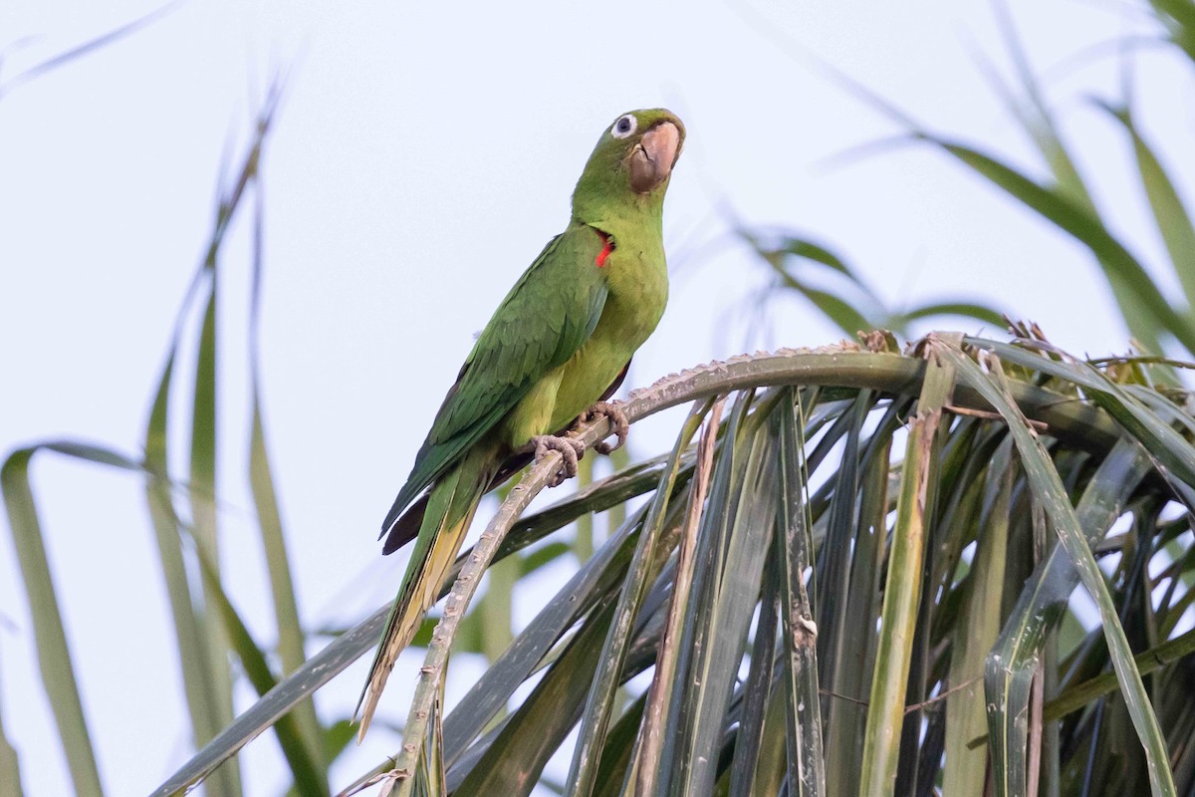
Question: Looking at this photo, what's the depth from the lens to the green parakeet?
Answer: 666 mm

